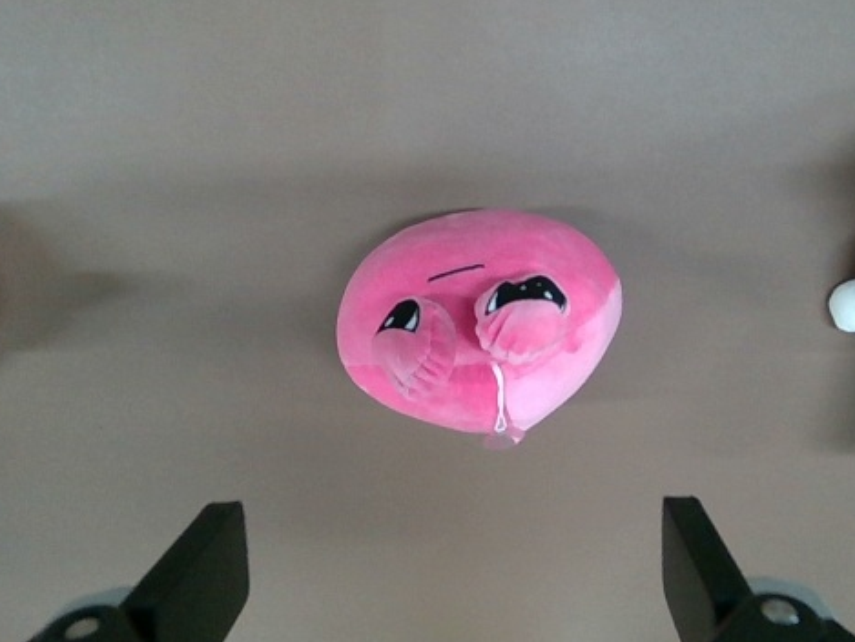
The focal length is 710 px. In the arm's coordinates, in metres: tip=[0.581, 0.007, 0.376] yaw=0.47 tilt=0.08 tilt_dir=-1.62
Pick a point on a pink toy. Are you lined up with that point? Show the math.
Pink toy: at (480, 316)
Where the gripper would land: (493, 292)
Gap right in the picture ≈ -0.007 m
Gap up in the picture ≈ -0.012 m
Picture right, in the arm's axes = (cos(yaw), sin(yaw)) = (cos(0.47), sin(0.47)) = (0.892, 0.453)
Picture up, in the arm's axes = (-sin(yaw), cos(yaw)) = (-0.453, 0.892)
Move = gap right · picture right + gap up · picture up = -0.007 · (0.892, 0.453) + (-0.012) · (-0.453, 0.892) = (-0.001, -0.014) m
New position = tip + move = (0.581, 0.007) + (-0.001, -0.014) = (0.580, -0.007) m
Length of the move = √((-0.001)² + (-0.014)²) = 0.014 m
Lined up (within 0.02 m)? 0.014 < 0.02, so yes
